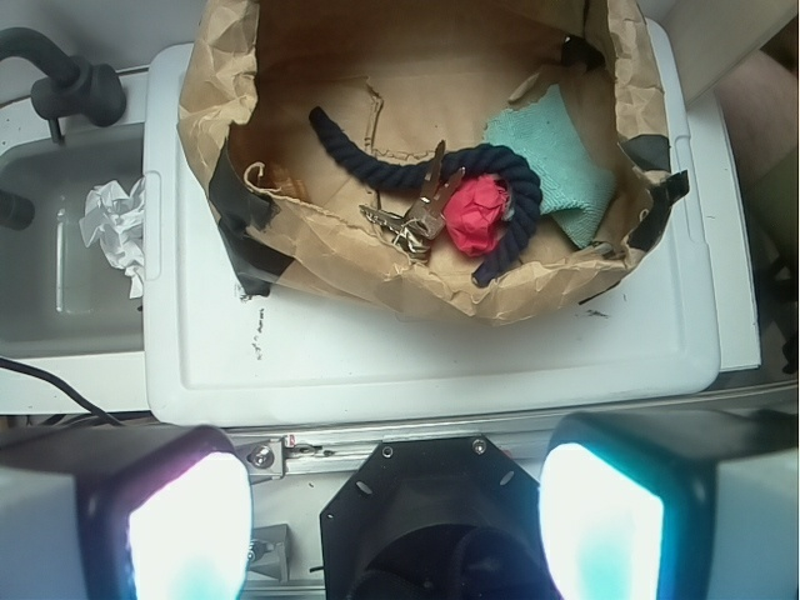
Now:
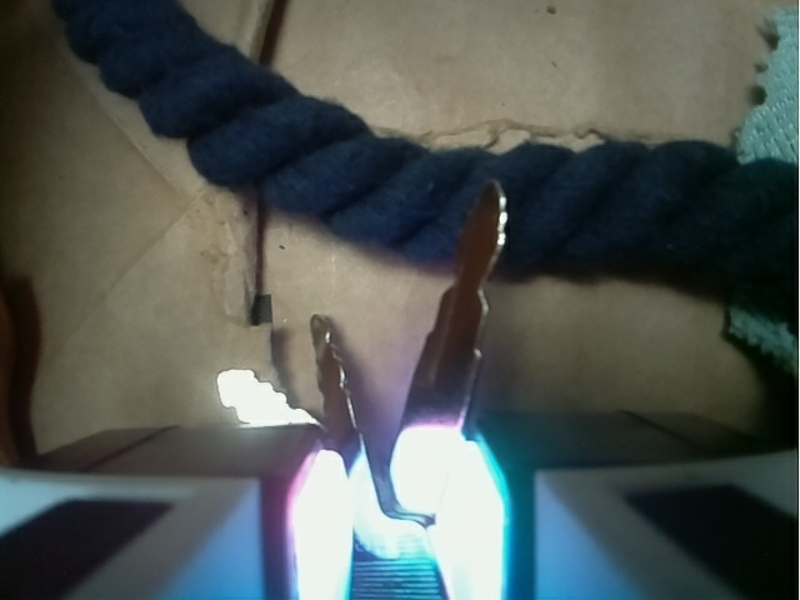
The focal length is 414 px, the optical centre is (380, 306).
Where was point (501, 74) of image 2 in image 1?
[423, 144]
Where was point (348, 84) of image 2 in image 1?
[390, 148]
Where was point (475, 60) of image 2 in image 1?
[417, 142]
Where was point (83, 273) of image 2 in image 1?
[326, 194]
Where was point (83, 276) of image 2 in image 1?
[326, 195]
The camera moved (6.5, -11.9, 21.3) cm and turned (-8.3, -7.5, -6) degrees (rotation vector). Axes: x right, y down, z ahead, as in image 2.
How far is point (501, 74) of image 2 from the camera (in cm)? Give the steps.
Same point in image 1: (423, 144)
Lens distortion: small
Without the rotation = (423, 144) rotated by (8.3, 7.5, 6) degrees = (506, 74)
Parallax in x = 506 − 501 = 5 px, too small to triangulate
Depth by eye ≈ 6.4 cm
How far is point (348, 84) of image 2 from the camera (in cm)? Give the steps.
Same point in image 1: (390, 148)
Lens distortion: small
Without the rotation = (390, 148) rotated by (8.3, 7.5, 6) degrees = (469, 77)
Parallax in x = 469 − 348 = 121 px
Pixels from centre = 469 − 380 = 89 px
Depth = (focal length × move right − pixels from centre × move ahead) / parallax = (414 × 6.5 − 89 × 21.3) / 121 = (2691 − 1895.7) / 121 = 795.3 / 121 = 6.6 cm
